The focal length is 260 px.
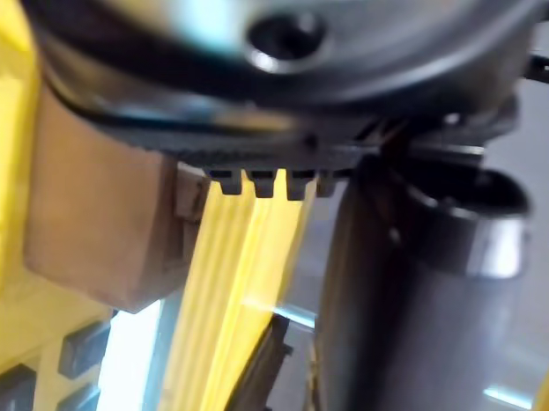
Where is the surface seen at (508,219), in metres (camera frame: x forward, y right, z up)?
(0.040, 0.037, -0.002)

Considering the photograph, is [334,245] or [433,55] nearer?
[433,55]

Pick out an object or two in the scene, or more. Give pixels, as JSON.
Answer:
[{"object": "brown box", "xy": [87, 216]}]

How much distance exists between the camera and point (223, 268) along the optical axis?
23.4cm

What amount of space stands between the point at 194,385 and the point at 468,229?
1.009 ft

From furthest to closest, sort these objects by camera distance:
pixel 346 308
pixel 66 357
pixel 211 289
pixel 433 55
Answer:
pixel 66 357
pixel 211 289
pixel 346 308
pixel 433 55

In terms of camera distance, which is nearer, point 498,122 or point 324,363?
point 498,122

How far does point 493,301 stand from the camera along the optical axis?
1.64 inches

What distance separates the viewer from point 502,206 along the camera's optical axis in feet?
0.140

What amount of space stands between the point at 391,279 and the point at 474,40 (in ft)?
0.130

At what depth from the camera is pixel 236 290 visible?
0.803ft

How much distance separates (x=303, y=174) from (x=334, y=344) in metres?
0.061

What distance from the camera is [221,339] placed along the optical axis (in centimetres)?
25.0

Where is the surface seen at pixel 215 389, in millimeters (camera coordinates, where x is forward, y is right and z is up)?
(274, -63, -197)

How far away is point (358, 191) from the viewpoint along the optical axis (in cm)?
5.8

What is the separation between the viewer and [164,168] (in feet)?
1.603

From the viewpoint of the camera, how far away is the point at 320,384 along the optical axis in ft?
0.238

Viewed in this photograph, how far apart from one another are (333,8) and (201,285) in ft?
0.783
